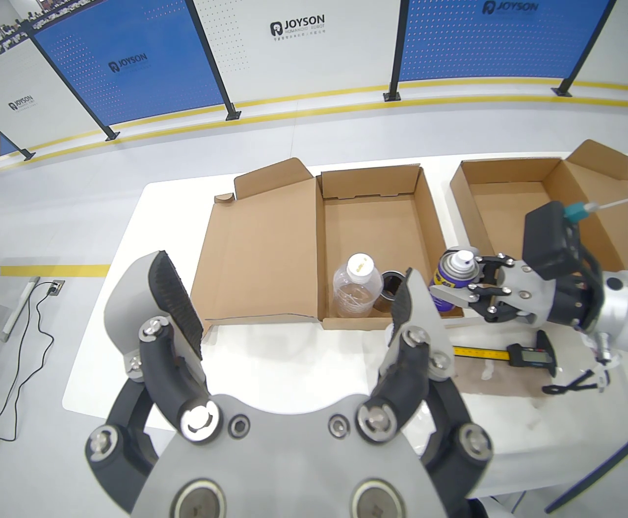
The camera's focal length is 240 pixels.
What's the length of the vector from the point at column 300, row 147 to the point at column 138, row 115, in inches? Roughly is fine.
73 in
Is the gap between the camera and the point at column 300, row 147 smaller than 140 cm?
No
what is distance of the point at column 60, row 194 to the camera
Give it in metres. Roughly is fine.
2.10 m
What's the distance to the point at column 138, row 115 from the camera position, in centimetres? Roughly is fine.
234 cm
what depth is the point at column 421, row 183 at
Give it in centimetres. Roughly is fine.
48 cm
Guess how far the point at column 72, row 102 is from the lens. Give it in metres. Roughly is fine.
2.17 m
